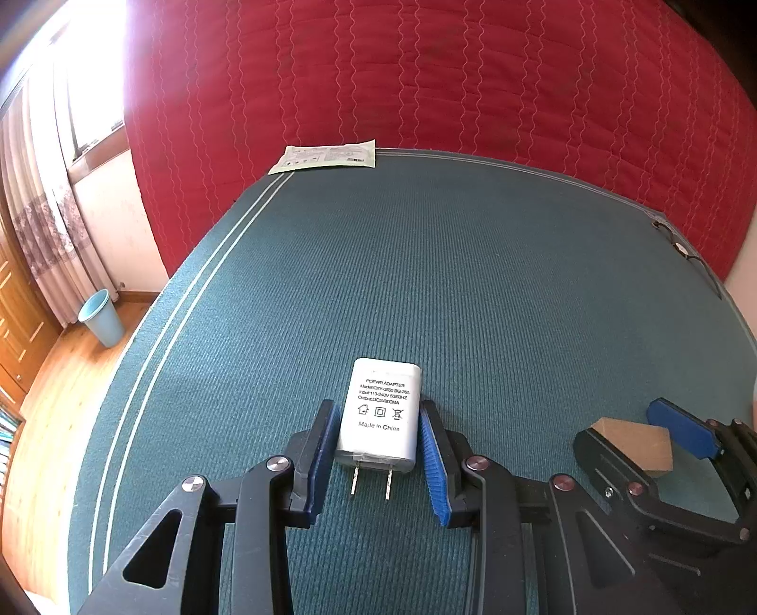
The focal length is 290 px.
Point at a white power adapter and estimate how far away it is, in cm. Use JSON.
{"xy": [379, 417], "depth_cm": 10.6}
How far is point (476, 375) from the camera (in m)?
0.142
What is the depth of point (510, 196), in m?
0.289
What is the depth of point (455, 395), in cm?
13.6
